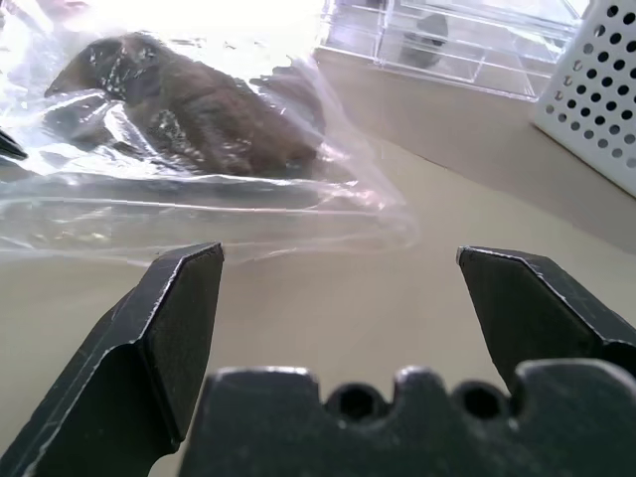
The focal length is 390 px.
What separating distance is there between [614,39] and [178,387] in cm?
36.1

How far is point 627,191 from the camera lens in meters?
0.303

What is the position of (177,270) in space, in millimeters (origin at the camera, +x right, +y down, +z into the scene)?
(-26, 6, 74)

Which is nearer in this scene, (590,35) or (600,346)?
(600,346)

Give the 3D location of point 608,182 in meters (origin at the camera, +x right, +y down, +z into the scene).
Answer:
(0.243, -0.045, 0.317)

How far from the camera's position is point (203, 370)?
8.2 cm

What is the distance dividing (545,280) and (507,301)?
0.013 meters

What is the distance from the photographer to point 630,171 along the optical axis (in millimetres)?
294

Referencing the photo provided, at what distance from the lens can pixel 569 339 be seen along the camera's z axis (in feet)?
0.211

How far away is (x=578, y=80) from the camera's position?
29.8cm

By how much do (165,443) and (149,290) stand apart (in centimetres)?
2.7

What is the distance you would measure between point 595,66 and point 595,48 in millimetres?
13

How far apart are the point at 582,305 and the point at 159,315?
70 mm

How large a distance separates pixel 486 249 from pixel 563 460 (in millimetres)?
57

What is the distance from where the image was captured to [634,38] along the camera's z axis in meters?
0.268

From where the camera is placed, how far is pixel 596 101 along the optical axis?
0.296m

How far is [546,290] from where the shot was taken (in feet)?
0.227

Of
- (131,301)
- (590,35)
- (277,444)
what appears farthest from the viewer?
(590,35)

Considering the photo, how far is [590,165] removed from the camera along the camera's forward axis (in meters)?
0.316

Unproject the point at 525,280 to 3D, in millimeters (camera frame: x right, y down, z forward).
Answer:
(41, 8, 75)

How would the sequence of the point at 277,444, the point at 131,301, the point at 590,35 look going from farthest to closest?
the point at 590,35 > the point at 131,301 > the point at 277,444

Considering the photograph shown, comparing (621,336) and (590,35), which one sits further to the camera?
(590,35)
